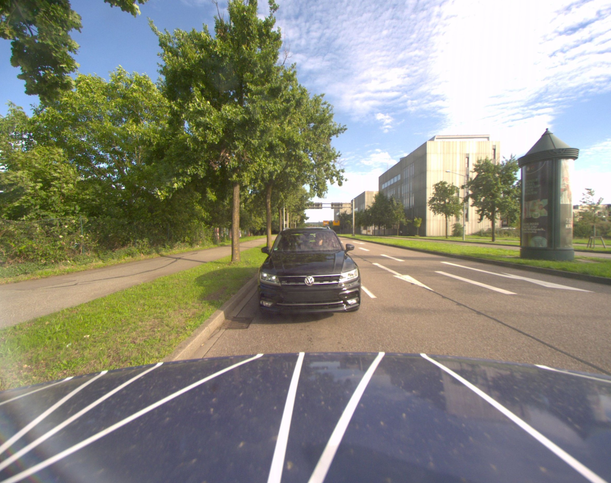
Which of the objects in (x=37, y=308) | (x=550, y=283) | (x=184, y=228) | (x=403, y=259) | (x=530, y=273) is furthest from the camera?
(x=184, y=228)

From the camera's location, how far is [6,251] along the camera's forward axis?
6.64 m

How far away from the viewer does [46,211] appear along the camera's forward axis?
9.01 meters

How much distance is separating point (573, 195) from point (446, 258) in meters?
5.25

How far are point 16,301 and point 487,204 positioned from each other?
39.9 m

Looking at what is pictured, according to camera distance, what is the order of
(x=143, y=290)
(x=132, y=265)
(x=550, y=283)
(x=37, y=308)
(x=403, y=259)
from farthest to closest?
(x=403, y=259) → (x=132, y=265) → (x=550, y=283) → (x=143, y=290) → (x=37, y=308)

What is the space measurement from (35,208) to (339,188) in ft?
50.3

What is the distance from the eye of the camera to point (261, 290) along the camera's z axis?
158 inches

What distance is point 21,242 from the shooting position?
6.95m

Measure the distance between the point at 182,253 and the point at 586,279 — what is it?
17.3m

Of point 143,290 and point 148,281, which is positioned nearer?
point 143,290

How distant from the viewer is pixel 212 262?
11967 mm

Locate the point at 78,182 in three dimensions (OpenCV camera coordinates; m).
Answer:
(-10.61, -2.74, 10.81)

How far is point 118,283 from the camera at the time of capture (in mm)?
6997

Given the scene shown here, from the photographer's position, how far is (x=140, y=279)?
25.3ft

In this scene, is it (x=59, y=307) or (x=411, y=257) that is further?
(x=411, y=257)

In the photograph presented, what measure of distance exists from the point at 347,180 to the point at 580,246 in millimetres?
24290

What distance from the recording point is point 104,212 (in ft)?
38.2

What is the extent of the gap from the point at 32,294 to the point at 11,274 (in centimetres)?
163

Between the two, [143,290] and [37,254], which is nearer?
[143,290]

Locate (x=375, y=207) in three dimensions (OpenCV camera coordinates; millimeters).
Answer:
(19634, -9614, 66120)

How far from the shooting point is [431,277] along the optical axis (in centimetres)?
789

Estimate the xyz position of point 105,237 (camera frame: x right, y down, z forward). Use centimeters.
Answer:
(-841, -16, 983)
